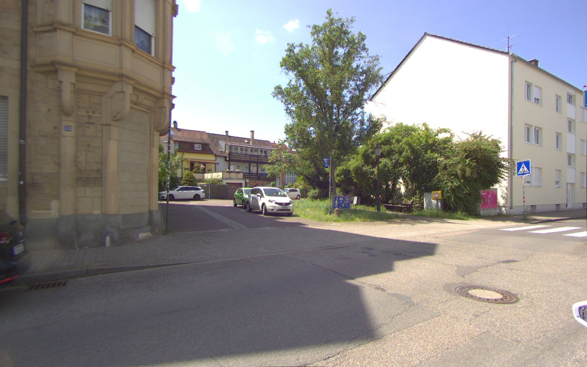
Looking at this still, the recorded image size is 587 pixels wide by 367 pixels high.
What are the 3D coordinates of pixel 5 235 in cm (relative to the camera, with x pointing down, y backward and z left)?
(62, -390, 376)

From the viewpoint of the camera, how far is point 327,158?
56.0 ft

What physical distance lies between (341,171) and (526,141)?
12.9 metres

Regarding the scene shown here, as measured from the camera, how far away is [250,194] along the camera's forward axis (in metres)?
18.1

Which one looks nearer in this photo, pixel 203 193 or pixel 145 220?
pixel 145 220

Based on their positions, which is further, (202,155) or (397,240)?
(202,155)

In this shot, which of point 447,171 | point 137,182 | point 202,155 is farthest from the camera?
point 202,155

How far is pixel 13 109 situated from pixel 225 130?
148 ft

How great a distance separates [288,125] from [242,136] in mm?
37553

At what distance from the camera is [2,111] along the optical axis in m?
6.76

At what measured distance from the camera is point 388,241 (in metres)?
8.74

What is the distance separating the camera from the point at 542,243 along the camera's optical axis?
328 inches

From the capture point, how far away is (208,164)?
44977 millimetres

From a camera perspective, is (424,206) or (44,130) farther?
(424,206)

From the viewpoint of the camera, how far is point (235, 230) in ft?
32.8

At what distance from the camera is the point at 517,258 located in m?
6.63

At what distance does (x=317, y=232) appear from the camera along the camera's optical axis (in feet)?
33.9

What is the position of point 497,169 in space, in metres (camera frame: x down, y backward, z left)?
(-0.96, -19.12, -12.83)

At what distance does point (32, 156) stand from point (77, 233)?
1.93m

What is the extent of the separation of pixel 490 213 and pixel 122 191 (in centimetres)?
1908

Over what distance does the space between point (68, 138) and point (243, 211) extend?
34.1 ft

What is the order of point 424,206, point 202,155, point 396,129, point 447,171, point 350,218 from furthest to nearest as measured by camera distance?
point 202,155 → point 396,129 → point 424,206 → point 447,171 → point 350,218

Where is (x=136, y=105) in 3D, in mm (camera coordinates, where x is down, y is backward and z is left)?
(-2158, -8492, 4483)
